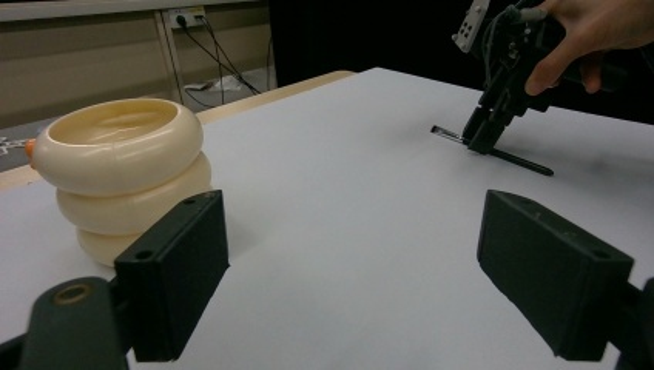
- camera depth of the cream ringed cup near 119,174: 19.9cm
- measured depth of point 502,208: 9.2cm
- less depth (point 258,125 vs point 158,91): point 258,125
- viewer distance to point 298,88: 63.6cm
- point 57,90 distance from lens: 134.4cm
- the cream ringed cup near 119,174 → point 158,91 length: 157.5cm
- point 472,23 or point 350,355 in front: point 350,355
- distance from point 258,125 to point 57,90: 137.0cm
